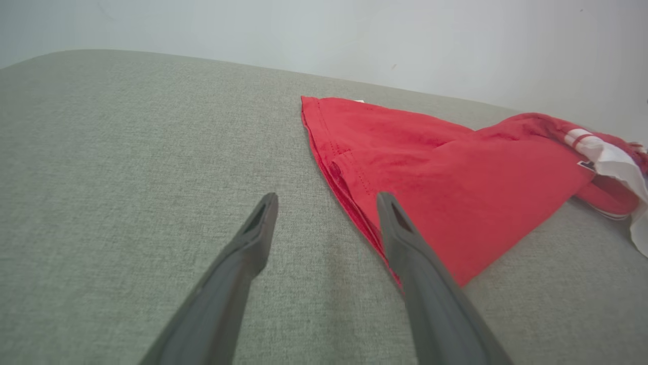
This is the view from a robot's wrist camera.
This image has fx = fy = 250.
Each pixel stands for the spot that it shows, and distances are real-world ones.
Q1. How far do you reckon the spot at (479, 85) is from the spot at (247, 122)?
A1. 0.620 m

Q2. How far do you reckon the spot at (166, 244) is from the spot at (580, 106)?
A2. 1.001 m

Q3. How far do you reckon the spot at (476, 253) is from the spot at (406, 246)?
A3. 0.118 m

